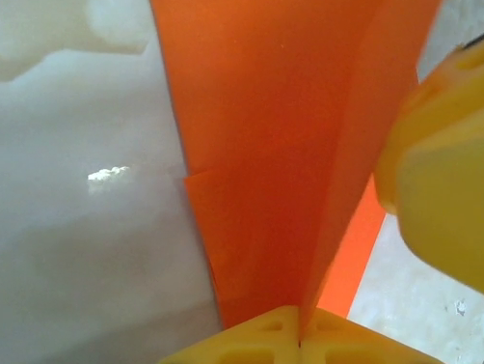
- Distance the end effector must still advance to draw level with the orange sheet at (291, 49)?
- 5 centimeters.
